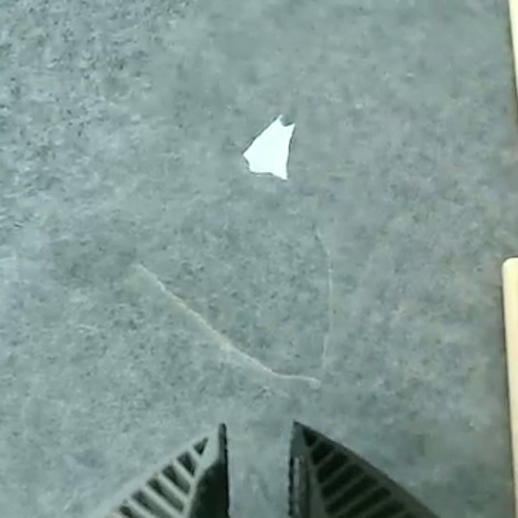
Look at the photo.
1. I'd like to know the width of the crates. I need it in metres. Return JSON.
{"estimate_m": null}
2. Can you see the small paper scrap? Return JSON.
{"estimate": true}
